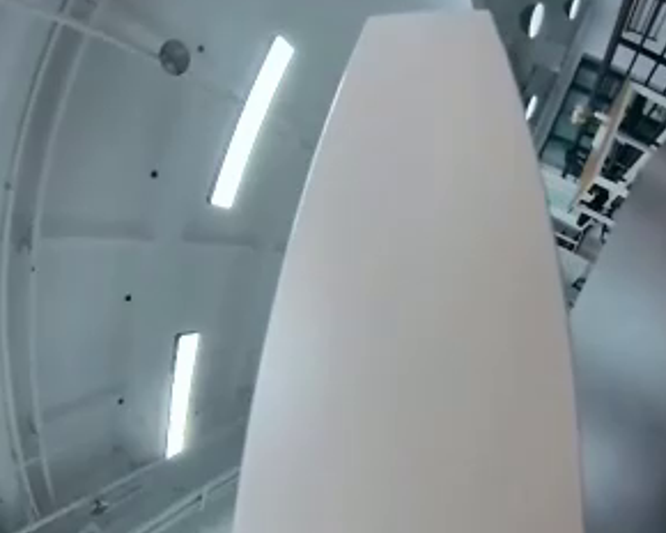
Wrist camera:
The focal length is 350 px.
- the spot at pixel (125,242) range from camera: 2.80m
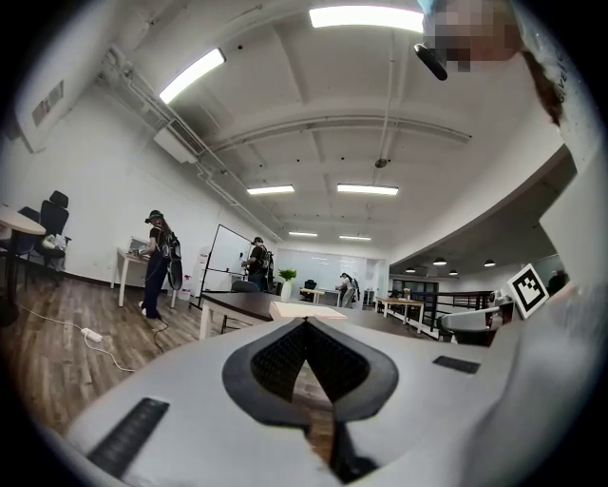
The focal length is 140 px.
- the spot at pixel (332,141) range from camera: 2.57m
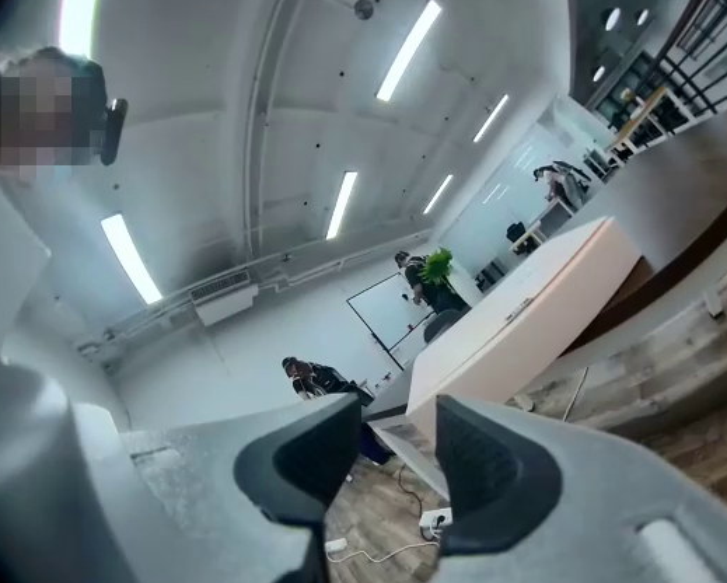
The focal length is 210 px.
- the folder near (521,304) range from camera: 0.20m
